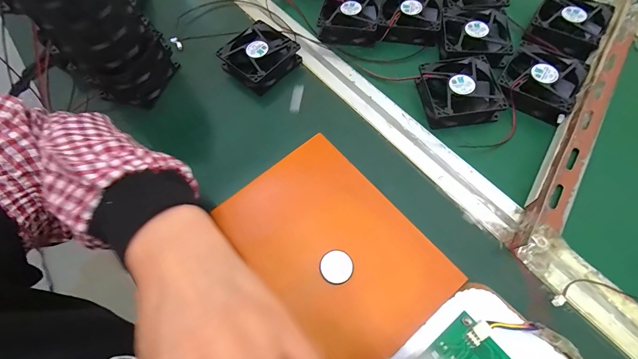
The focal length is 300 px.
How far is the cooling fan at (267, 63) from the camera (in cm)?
39.7
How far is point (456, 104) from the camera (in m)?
0.343
